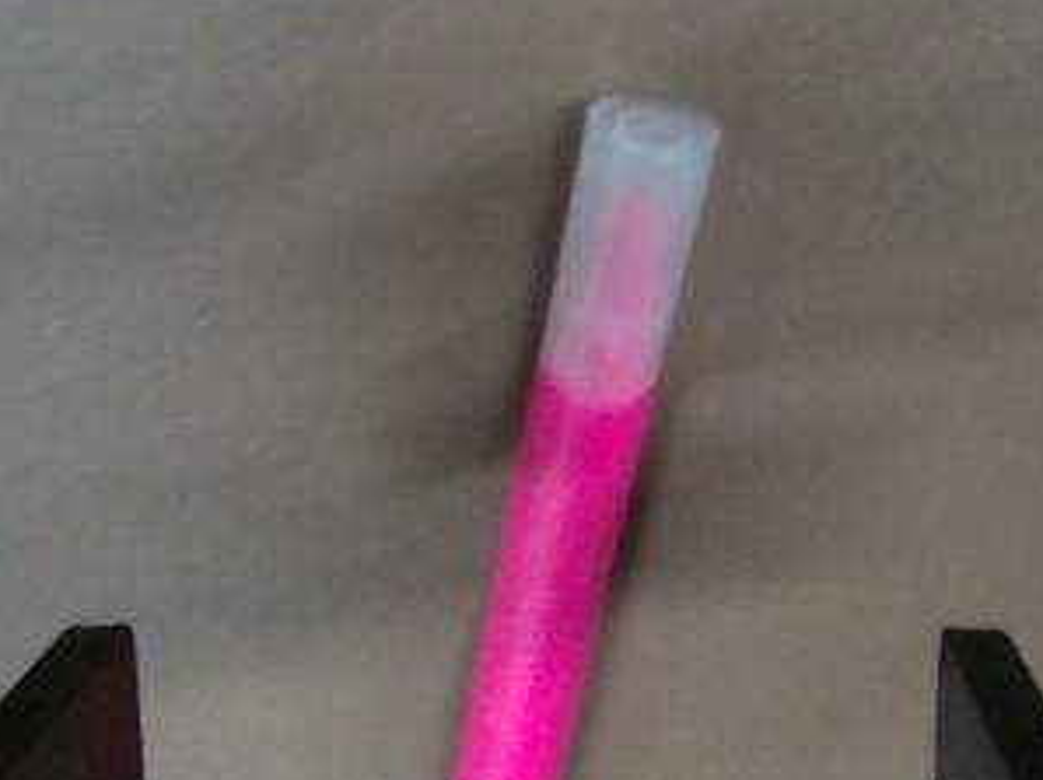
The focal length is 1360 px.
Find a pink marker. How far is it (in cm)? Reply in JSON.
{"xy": [649, 152], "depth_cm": 16.6}
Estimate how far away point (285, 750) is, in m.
0.219
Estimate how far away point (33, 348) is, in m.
0.185
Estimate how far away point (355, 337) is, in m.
0.184
